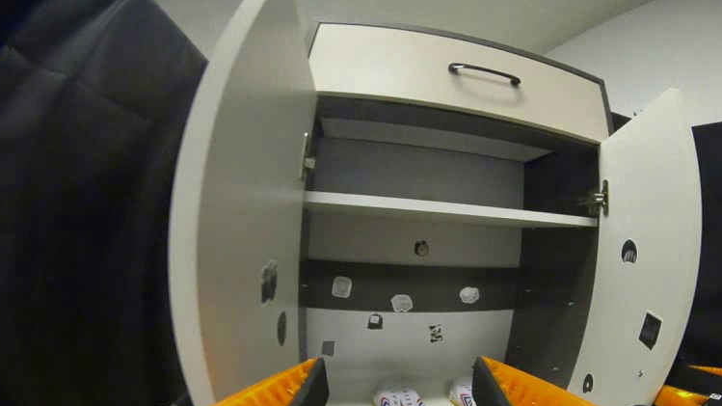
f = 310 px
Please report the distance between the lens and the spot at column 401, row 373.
23.6 inches.
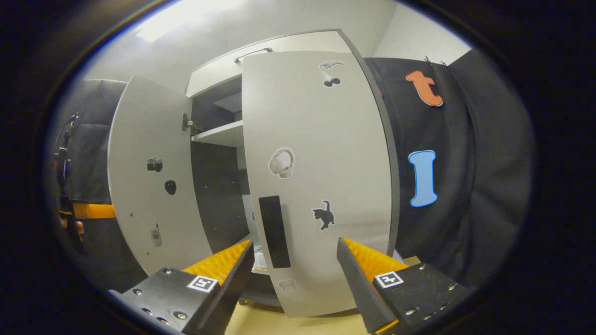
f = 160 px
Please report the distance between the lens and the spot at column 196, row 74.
16.4 inches.
